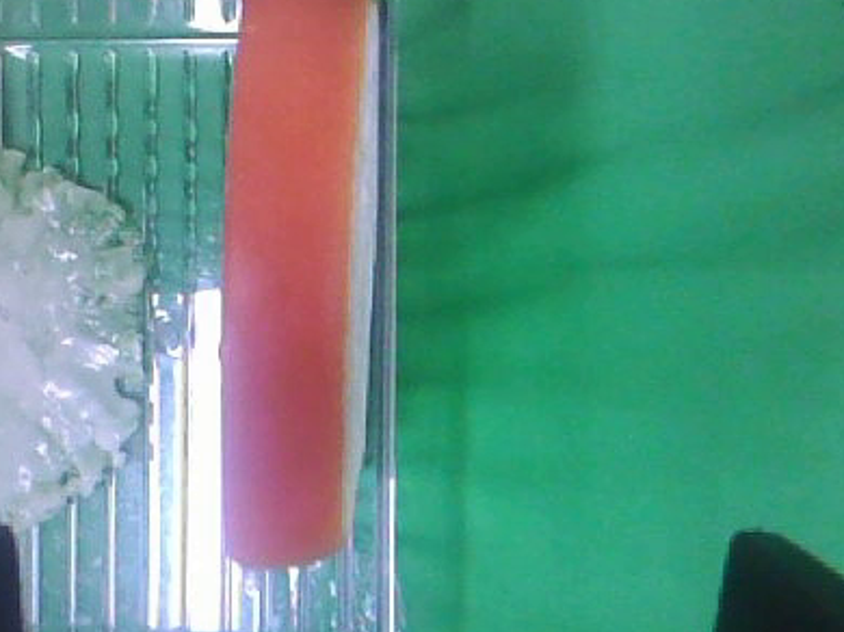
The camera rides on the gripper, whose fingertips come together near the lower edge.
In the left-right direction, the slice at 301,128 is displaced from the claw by 1.0 centimetres to the left.
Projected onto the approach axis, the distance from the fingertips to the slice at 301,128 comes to 6.2 centimetres.
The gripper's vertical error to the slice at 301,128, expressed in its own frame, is 4.2 centimetres up.
